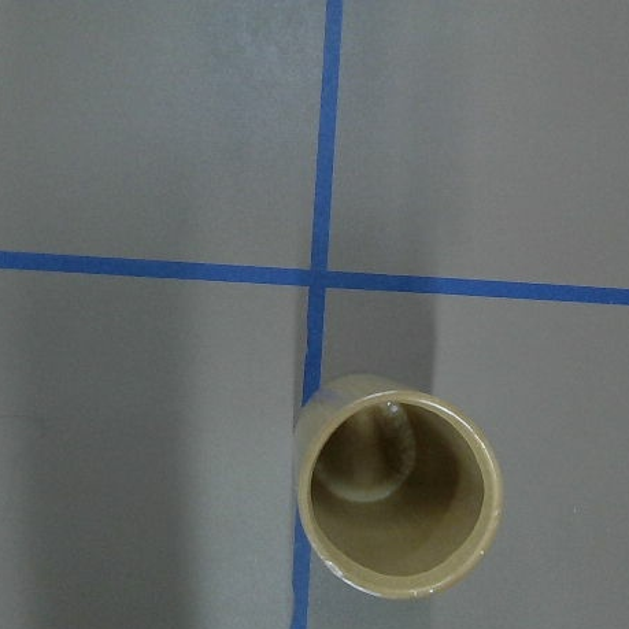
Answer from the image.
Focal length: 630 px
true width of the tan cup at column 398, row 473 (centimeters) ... 8.1
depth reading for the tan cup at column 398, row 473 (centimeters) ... 37.1
